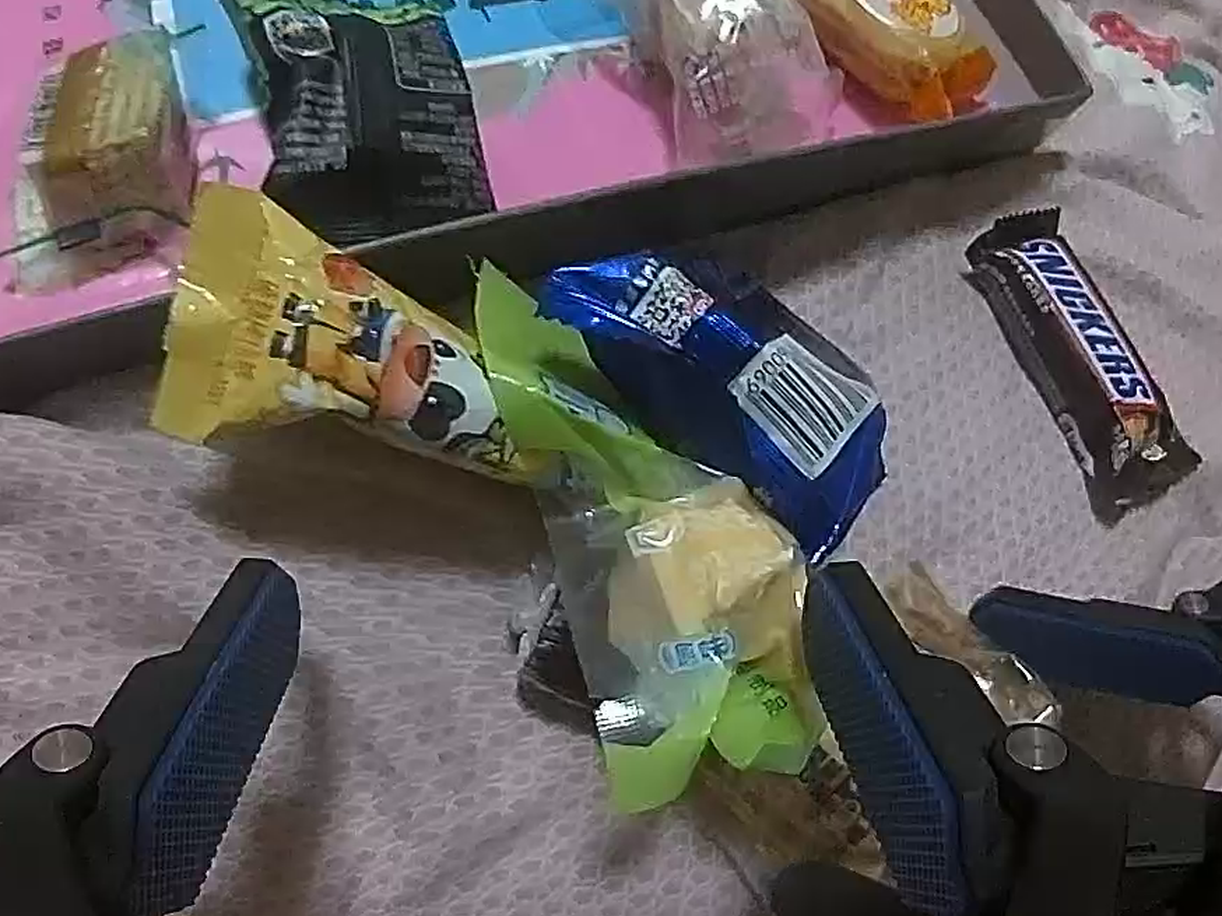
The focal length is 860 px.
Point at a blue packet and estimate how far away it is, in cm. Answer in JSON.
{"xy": [719, 371], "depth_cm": 13.8}
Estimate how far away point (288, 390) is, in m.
0.12
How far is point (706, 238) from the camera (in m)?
0.20
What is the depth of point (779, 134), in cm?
19.5
